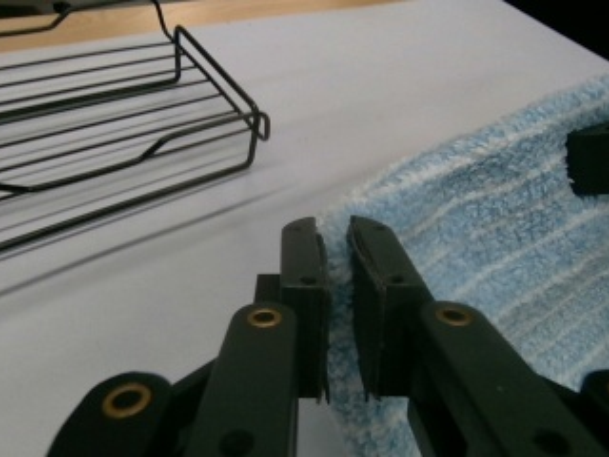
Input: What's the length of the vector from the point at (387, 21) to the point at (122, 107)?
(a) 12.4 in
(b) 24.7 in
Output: (a) 12.4 in
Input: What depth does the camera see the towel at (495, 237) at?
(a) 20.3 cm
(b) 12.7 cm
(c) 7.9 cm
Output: (b) 12.7 cm
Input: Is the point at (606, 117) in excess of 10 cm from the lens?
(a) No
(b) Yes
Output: (b) Yes
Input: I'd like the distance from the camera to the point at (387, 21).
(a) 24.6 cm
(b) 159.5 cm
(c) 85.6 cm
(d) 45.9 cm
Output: (d) 45.9 cm
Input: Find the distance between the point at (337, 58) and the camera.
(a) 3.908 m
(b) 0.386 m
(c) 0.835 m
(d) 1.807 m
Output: (b) 0.386 m
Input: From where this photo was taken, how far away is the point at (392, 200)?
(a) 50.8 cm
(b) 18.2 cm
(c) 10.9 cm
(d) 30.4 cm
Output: (c) 10.9 cm
